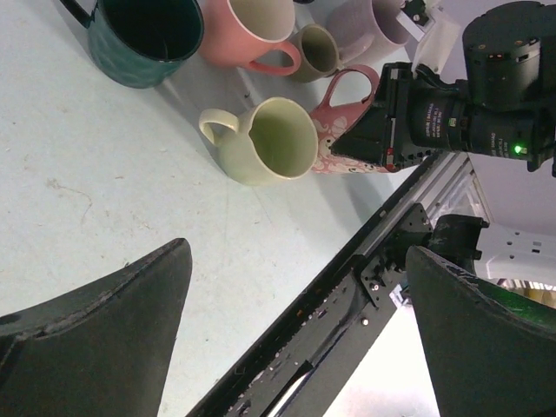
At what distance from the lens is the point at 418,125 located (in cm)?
33.6

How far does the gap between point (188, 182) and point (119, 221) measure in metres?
0.083

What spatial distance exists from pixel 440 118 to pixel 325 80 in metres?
0.266

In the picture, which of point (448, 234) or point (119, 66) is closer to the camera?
point (119, 66)

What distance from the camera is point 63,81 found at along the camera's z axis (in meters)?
0.362

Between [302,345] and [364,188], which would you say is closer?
[302,345]

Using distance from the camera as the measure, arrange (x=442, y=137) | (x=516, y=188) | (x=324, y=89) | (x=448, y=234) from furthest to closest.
(x=516, y=188) > (x=324, y=89) > (x=448, y=234) > (x=442, y=137)

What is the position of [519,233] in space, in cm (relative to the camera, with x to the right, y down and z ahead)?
(30.7, 3.1, 45.4)

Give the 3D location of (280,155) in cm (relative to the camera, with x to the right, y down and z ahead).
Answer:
(0.3, -6.6, 46.5)

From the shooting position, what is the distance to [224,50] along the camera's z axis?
0.401 meters

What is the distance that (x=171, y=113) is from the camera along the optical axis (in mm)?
417

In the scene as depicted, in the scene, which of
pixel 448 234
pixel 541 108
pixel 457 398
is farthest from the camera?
pixel 448 234

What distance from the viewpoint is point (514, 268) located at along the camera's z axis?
17.32 inches

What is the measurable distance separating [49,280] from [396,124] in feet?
1.133

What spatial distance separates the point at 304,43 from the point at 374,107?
0.183 metres

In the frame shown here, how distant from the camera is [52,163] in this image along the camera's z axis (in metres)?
0.351

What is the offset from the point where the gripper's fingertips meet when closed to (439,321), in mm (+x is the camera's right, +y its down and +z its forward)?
(41, 16, -39)

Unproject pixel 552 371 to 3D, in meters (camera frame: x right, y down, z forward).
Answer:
(0.046, 0.027, 0.059)

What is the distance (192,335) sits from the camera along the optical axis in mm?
412

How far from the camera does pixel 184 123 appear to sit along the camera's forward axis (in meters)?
0.425

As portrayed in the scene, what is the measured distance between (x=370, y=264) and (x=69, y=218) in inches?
15.71

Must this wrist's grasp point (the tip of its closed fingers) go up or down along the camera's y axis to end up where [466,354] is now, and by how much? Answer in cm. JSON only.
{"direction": "down", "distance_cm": 1.9}

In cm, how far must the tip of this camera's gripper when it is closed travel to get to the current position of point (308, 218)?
36.7

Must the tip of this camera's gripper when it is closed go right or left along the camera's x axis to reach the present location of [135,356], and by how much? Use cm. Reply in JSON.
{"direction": "left", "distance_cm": 4.7}

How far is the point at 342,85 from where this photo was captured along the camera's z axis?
571 mm

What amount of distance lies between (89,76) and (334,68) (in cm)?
28.8
